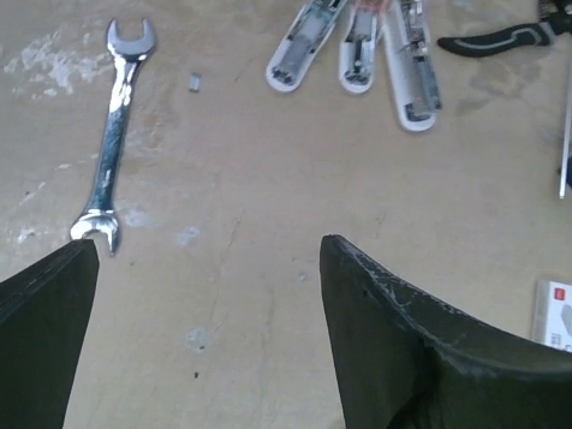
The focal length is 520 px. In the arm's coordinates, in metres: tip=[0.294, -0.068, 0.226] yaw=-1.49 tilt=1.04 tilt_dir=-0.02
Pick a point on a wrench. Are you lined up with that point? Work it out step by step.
Wrench: at (99, 220)
Where the gripper would land if it went straight down: (167, 255)
Gap right in the image ~ -0.046 m
Gap up in the image ~ 0.023 m
Image right, in the arm's axes = (cos(yaw), sin(yaw)) = (cos(-1.49), sin(-1.49)) = (0.081, -0.997)
Image up, in the arm's axes = (-sin(yaw), cos(yaw)) = (0.997, 0.081)
Move = gap right * image right + gap up * image up = -0.046 * (0.081, -0.997) + 0.023 * (0.997, 0.081) = (0.019, 0.048) m
Target = tip + move = (0.294, -0.068) + (0.019, 0.048) = (0.313, -0.020) m
Length of the move = sqrt(0.019**2 + 0.048**2) = 0.052 m
Lined up (within 0.02 m)? 0.052 >= 0.02, so no
